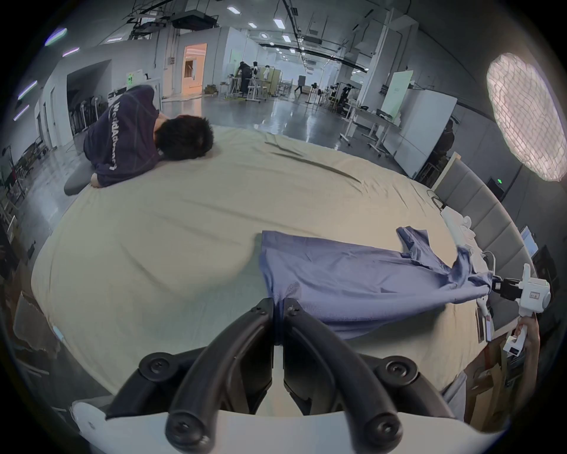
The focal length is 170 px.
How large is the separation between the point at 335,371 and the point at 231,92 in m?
6.734

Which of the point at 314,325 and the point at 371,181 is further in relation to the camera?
the point at 371,181

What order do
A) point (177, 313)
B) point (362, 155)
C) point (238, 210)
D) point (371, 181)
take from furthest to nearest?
point (362, 155)
point (371, 181)
point (238, 210)
point (177, 313)

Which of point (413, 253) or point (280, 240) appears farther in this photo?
point (413, 253)

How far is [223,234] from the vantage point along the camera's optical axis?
0.351 meters

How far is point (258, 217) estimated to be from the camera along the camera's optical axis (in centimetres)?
40.4

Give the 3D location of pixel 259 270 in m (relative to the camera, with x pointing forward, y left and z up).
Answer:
(0.313, 0.047, -0.083)

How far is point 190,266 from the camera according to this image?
0.285 metres

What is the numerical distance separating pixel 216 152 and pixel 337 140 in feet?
9.299

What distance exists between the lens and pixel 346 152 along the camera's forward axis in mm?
2413

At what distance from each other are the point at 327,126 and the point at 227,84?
4.015 meters

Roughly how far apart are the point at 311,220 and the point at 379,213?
289 mm

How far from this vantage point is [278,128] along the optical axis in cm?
259.2

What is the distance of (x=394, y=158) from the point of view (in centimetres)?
295.3

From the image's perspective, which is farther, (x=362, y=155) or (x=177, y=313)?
(x=362, y=155)

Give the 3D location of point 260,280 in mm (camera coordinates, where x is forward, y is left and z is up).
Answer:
(302, 43, -98)

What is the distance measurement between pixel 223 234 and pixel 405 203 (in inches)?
31.22

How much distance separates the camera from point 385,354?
0.769ft

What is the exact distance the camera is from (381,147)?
3.386 metres

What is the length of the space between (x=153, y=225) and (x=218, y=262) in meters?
0.197

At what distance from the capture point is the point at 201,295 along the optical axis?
0.256m

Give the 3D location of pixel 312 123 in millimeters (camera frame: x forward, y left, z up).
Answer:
(3275, -651, 2330)

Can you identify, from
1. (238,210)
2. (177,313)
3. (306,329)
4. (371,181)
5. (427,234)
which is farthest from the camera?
(371,181)
